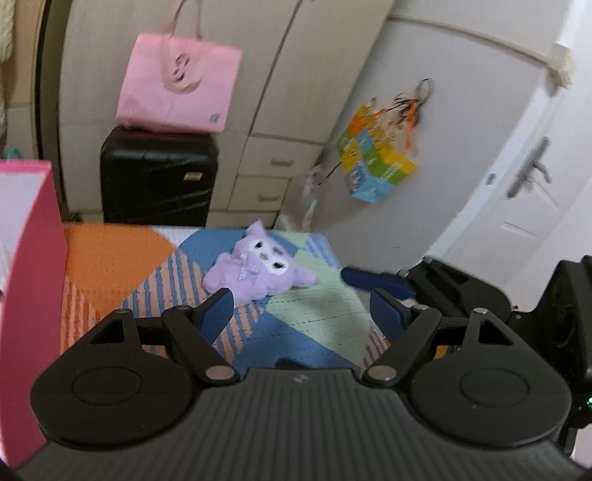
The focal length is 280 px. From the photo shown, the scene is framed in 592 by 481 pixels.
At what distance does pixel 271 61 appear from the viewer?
77.9 cm

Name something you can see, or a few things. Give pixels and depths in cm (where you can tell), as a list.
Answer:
- pink tote bag [177, 85]: 61.2 cm
- patterned bed cover [315, 315]: 29.7 cm
- white door [518, 184]: 59.3 cm
- colourful bag [377, 158]: 72.8 cm
- pink box [26, 296]
- purple plush toy [255, 268]: 27.1 cm

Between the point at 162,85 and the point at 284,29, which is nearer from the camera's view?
the point at 162,85

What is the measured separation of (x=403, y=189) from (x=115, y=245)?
741 millimetres

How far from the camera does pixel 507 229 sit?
0.761 metres

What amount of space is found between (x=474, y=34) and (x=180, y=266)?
89.3 centimetres

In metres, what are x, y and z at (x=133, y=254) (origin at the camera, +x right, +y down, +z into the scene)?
(-0.178, 0.028, 0.258)

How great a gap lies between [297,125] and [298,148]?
4.14 inches

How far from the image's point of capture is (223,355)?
8.67 inches

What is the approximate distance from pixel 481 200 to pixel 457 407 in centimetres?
72.1

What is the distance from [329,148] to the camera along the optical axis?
1.133 m

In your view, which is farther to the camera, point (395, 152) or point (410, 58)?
point (410, 58)

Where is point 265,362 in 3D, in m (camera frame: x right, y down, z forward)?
(-0.030, 0.124, 0.231)

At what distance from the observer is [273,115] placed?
93.7cm

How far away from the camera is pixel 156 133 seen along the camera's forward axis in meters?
0.671

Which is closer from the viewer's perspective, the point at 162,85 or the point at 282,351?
the point at 282,351

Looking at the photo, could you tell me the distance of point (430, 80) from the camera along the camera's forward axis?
26.80 inches

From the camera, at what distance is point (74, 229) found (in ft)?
0.779
